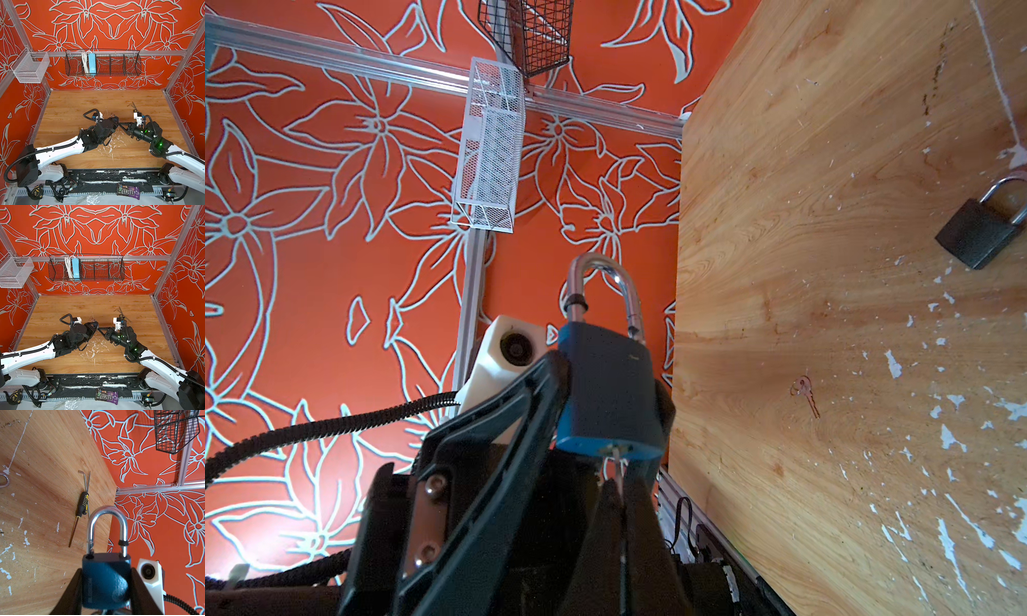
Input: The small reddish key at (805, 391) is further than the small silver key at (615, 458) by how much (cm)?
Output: Approx. 24.5 cm
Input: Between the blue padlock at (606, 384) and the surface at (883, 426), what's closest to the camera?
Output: The blue padlock at (606, 384)
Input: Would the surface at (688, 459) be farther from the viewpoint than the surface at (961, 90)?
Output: Yes
